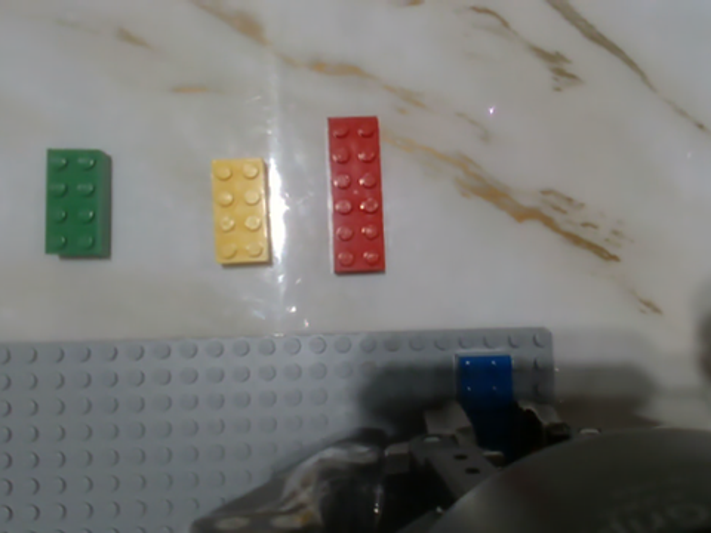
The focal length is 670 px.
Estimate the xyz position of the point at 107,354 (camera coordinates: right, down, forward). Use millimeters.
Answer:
(-76, 27, 208)

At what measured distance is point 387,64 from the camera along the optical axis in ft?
0.714

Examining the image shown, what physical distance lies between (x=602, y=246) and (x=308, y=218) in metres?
0.096

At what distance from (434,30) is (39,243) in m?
0.142

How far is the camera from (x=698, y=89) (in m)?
0.221

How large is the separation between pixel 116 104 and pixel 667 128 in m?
0.178

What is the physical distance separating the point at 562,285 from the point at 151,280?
0.429 ft

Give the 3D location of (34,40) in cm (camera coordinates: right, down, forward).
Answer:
(-10.1, -7.1, 21.4)

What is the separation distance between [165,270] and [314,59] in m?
0.082

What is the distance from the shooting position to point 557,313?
216 millimetres

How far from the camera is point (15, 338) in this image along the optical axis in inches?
8.27

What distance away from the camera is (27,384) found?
0.677ft

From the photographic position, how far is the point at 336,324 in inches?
8.38

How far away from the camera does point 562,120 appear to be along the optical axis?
8.61 inches

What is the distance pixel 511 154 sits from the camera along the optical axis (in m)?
0.218

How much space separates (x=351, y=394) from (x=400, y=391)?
0.051ft

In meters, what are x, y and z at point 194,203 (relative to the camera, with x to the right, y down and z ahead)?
(-0.051, -0.020, 0.214)

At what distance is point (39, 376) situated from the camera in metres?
0.207
